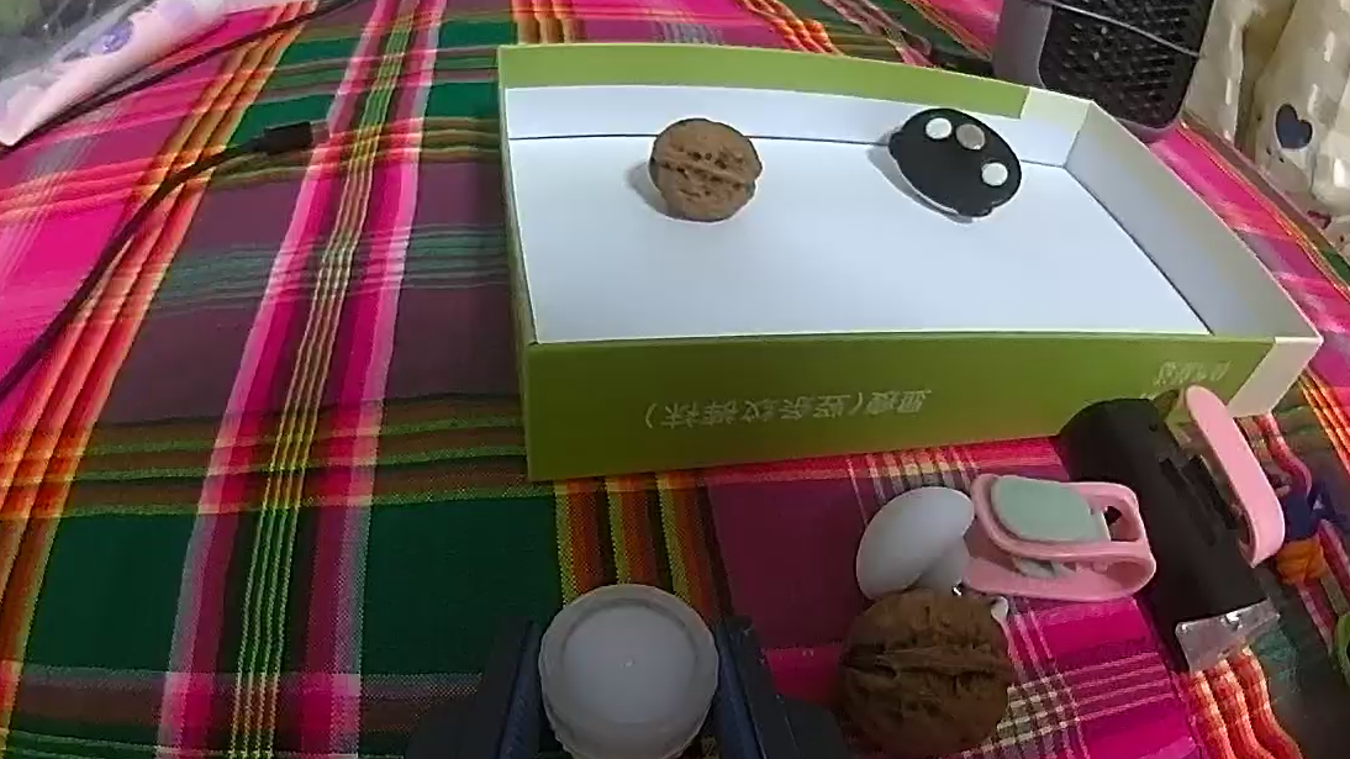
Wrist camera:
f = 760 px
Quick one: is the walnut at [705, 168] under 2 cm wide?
No.

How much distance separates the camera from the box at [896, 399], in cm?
I'd say 14.6 cm.

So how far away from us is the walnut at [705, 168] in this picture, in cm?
I'd say 19.5 cm.

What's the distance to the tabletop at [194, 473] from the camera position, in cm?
Approximately 14.6 cm.

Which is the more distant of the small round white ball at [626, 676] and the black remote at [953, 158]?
Farther: the black remote

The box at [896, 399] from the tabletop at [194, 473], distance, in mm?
I get 148 mm.

